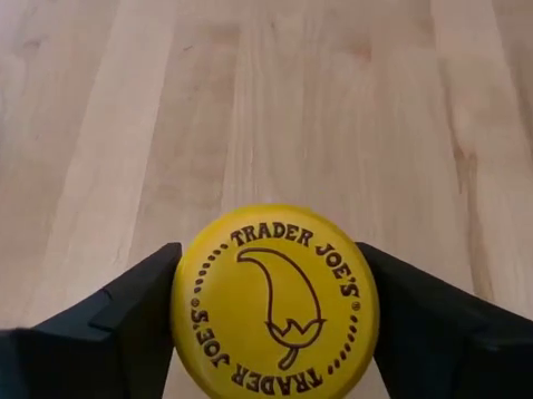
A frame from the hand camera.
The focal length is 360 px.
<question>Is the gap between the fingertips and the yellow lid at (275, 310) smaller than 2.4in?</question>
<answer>Yes</answer>
